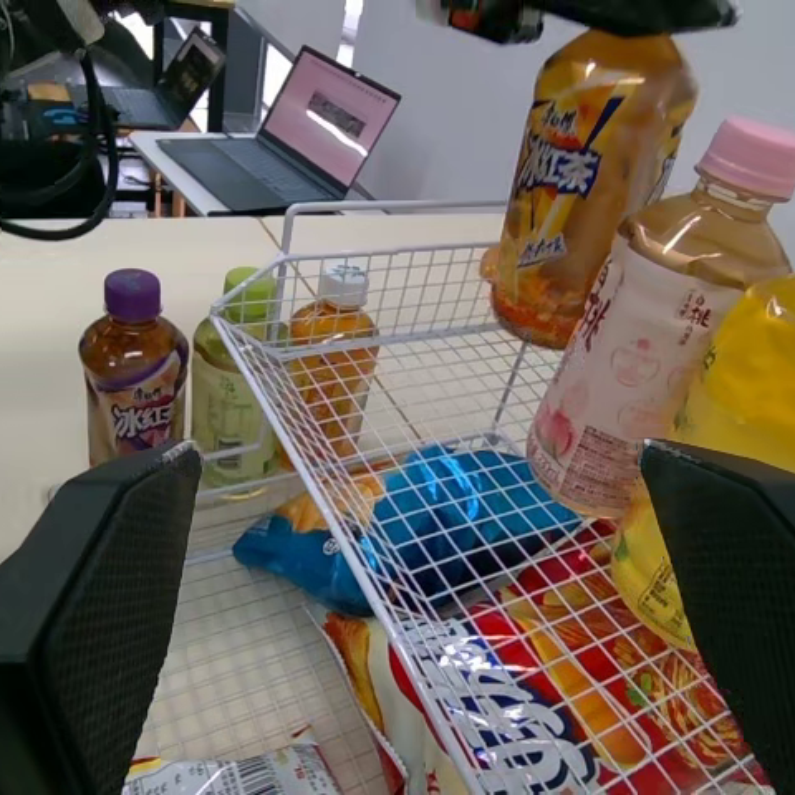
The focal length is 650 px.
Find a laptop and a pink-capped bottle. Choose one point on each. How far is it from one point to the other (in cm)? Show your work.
Laptop: at (330, 115), depth ~ 125.9 cm
Pink-capped bottle: at (691, 252), depth ~ 21.7 cm
Gap in the image plane ~ 54.4 cm
Depth gap = 125.9 - 21.7 = 104.2 cm
Distance = sqrt(gap in the image plane**2 + depth gap**2) = sqrt(54.4**2 + 104.2**2) = 117.5 cm
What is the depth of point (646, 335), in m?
0.232
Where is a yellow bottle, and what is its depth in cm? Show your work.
Pixel: (613, 103)
Edge pixels: (527, 339), (634, 37)
Apparent span = sqrt((634 - 527)**2 + (339 - 37)**2) = 320 px
True span ~ 12.9 cm
Distance from the camera = focal length * true span / apparent span = 650 * 12.9 / 320 = 26.2 cm
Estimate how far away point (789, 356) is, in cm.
17.6
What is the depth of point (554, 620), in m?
0.320
